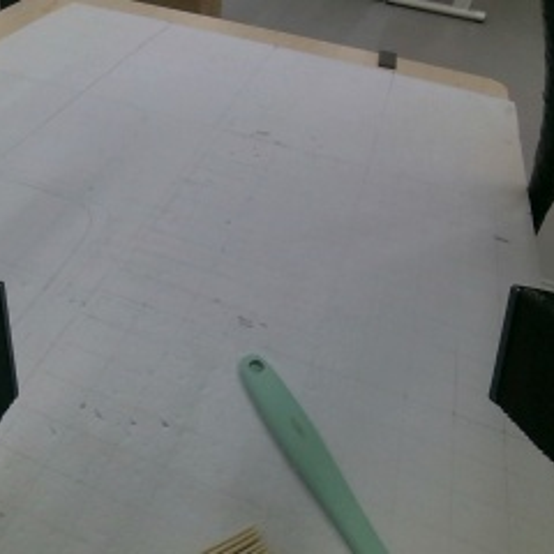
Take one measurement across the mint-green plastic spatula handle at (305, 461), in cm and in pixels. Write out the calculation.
Real size ≈ 1.8 cm
Edges: (293, 470), (325, 448)
Size in the image = √((325 − 293)² + (470 − 448)²) = 39 px
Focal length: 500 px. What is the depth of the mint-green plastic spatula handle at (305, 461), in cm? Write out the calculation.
Depth = focal length × real size / size in the image = 500 × 1.8 / 39 = 23.1 cm
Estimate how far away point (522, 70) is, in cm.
212.6
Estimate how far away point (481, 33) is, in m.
2.40
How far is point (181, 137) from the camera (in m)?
0.40
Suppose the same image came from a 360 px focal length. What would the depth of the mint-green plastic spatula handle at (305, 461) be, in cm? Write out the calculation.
Depth = focal length × real size / size in the image = 360 × 1.8 / 39 = 16.6 cm
